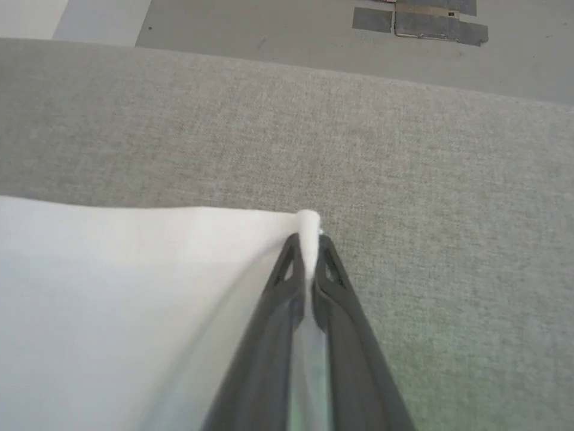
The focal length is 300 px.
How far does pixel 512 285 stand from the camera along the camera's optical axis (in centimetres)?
9.5

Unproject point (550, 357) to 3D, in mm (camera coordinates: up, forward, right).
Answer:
(-45, 88, 84)

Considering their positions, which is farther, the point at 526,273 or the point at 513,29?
the point at 513,29

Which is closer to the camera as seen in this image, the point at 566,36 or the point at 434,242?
the point at 434,242

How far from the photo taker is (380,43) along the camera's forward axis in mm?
532

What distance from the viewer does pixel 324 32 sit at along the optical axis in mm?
544

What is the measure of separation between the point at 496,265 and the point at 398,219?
0.036 meters

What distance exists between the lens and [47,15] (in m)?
0.415

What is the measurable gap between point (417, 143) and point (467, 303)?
0.064 metres

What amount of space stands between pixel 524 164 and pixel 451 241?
0.165ft

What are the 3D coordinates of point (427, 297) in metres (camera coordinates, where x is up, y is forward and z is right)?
(-0.027, 0.095, 0.046)

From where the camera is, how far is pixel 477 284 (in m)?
0.096

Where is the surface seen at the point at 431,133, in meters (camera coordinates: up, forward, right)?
(0.034, 0.121, 0.061)

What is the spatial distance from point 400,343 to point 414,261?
2.7cm

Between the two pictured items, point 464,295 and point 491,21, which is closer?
point 464,295

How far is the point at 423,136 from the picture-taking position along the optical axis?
0.121m

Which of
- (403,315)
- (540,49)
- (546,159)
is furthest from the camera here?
(540,49)

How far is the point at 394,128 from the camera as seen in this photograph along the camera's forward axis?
123mm

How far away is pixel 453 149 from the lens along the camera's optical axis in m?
0.118

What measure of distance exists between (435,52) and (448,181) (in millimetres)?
541

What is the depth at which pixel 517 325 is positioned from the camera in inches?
3.59

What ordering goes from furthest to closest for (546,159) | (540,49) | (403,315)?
(540,49) → (546,159) → (403,315)

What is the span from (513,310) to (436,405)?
4.0 cm
